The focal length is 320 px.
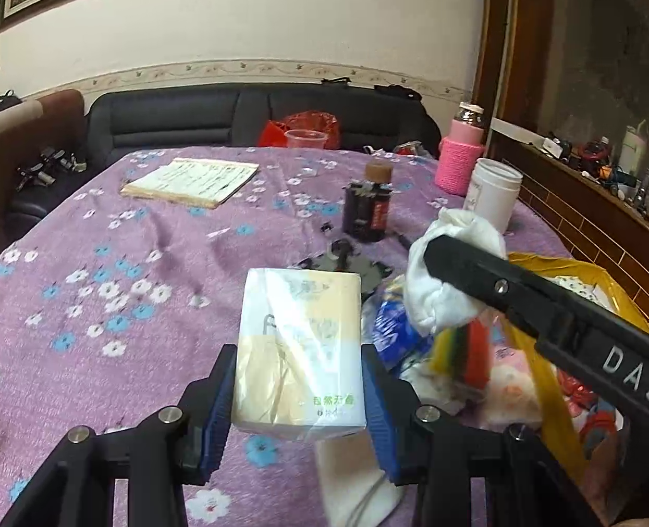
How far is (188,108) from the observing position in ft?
4.226

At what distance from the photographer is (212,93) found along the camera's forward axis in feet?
4.306

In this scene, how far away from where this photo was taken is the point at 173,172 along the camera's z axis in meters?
0.524

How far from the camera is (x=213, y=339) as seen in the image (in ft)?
0.796

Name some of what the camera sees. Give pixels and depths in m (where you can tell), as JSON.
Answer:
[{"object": "black sofa", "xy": [207, 122], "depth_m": 1.325}, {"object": "pink-sleeved flask", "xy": [462, 158], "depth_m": 0.551}, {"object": "tissue pack", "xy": [301, 351], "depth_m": 0.110}, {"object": "brown armchair", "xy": [14, 163]}, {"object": "open notebook", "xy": [191, 182], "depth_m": 0.495}, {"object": "dark bottle", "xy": [368, 210], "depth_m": 0.375}]

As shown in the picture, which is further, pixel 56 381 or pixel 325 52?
pixel 325 52

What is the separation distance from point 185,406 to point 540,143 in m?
1.432

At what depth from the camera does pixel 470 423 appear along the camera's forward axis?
0.188m

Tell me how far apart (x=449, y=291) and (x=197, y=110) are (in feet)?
5.017

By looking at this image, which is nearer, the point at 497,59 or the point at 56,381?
the point at 56,381

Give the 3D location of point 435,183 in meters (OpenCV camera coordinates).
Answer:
(0.228, -0.162, 0.614)

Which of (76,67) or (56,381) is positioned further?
(76,67)

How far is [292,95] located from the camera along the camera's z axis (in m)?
1.385

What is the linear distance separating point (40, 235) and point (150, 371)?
1.006 feet

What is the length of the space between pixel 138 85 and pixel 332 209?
5.301ft

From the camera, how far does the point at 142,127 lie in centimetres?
126.7

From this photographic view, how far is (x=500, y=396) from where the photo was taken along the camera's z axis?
0.648 feet

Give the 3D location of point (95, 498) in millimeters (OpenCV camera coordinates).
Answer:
(-51, 54, 44)
